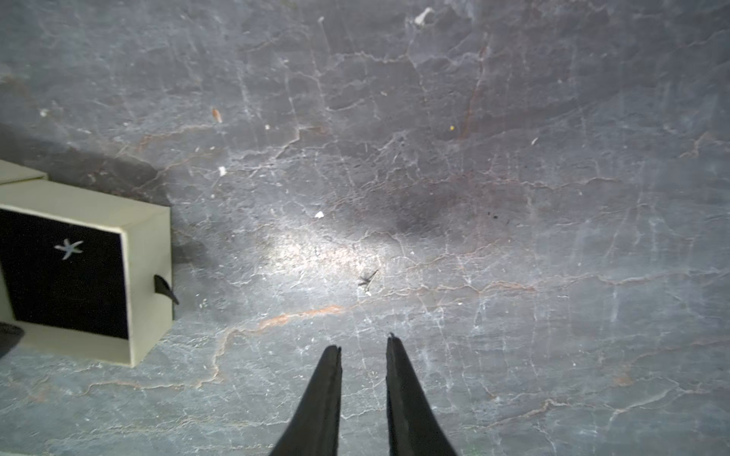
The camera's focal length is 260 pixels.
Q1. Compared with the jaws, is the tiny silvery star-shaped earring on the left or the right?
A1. Left.

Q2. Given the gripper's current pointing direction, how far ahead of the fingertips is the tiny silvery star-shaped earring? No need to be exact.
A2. 5 centimeters.

